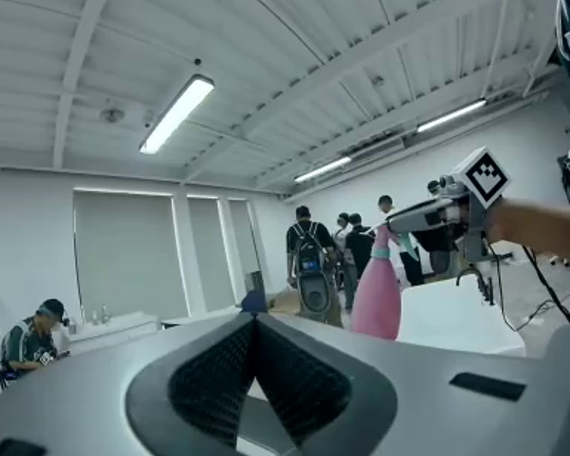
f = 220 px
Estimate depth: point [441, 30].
Close to 1.58 m.
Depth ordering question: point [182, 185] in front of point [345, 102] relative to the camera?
no
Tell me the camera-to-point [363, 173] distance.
Around 4.63 m.
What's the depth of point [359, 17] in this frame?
That's 1.39 m.
